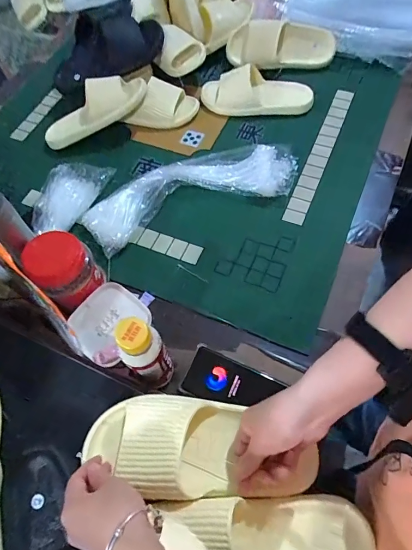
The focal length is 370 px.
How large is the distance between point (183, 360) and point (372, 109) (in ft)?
2.636

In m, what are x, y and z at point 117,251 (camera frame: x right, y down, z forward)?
(-0.160, -0.043, 0.670)

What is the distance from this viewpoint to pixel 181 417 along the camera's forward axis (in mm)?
397

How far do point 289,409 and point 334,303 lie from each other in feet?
1.042

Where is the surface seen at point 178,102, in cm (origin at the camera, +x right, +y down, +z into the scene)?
(-6.3, -39.3, 84.1)

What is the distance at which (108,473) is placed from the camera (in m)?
0.379

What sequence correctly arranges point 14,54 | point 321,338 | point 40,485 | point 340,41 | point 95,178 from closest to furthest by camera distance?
point 40,485 < point 321,338 < point 95,178 < point 340,41 < point 14,54

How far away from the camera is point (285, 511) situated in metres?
0.380

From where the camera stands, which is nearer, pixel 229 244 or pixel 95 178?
pixel 229 244

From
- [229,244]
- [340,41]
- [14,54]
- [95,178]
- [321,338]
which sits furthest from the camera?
[14,54]

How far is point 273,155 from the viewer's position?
716 mm

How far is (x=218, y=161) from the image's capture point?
0.730 metres

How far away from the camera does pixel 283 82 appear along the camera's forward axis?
840 millimetres

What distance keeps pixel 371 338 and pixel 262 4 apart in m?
0.924

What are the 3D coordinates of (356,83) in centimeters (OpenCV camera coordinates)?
(36.2, -46.0, 88.5)

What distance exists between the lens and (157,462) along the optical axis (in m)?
0.372

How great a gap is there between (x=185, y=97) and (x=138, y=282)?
46.5cm

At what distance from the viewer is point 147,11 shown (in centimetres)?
89.4

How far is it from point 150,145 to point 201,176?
0.171 metres

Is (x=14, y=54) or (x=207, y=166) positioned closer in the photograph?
(x=207, y=166)

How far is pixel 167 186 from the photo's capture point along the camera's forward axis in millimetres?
719

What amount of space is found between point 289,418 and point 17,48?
131.3cm

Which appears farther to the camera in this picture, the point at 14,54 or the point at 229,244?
the point at 14,54
